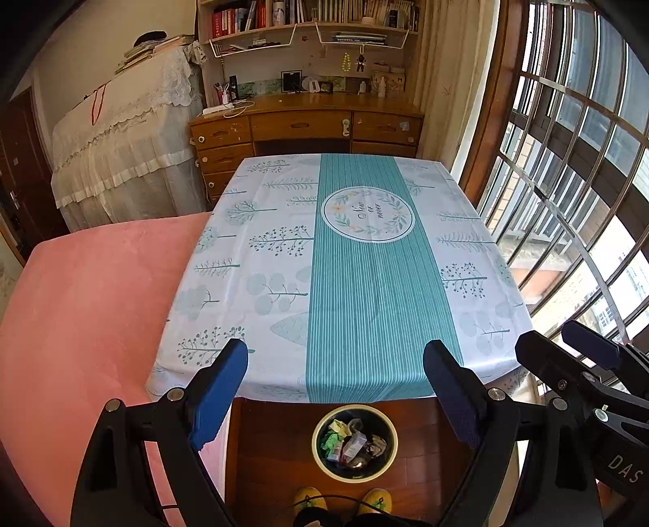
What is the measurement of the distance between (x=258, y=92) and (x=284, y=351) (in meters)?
1.647

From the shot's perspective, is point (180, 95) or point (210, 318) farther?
point (180, 95)

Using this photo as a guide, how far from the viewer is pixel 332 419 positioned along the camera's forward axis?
0.685 metres

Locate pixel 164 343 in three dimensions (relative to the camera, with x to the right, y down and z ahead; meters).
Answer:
(-0.278, 0.106, 0.330)

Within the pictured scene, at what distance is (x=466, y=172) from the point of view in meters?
0.897

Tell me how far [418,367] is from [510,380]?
27.8 cm

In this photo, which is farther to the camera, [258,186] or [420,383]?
[258,186]

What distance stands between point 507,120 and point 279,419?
4.780ft

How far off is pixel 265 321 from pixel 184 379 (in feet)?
0.551

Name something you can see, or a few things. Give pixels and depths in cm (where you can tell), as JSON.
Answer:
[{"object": "round trash bin", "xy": [320, 454], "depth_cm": 60.4}, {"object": "barred window", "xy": [568, 162]}, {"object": "pink bed", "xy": [89, 308]}, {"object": "table", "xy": [259, 260], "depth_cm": 44.2}]

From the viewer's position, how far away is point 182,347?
329 millimetres

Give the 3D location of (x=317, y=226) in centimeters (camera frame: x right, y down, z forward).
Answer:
(-3.6, -10.5, 50.0)

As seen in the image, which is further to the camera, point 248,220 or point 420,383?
point 248,220

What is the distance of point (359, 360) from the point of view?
1.095 ft

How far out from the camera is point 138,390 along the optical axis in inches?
15.14

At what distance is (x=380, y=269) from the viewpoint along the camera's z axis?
1.424 feet

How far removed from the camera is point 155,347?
17.60 inches

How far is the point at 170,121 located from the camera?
2.984 feet
